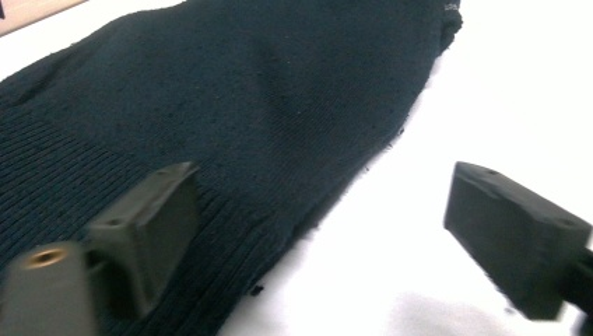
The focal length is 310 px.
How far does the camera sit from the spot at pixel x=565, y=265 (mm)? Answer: Roughly 63 mm.
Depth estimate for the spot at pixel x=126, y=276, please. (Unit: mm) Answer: Somewhere near 64 mm.
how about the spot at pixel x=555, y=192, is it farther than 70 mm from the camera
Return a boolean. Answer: True
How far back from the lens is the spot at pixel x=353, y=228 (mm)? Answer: I'd estimate 141 mm.
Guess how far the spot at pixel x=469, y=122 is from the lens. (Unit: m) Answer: I'd say 0.181 m.
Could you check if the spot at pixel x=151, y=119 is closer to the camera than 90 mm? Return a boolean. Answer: False
